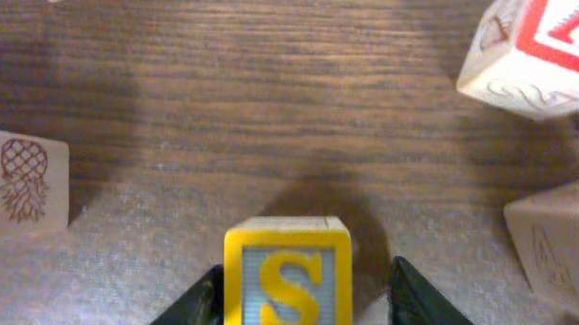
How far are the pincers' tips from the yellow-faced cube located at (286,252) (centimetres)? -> 2.8 centimeters.
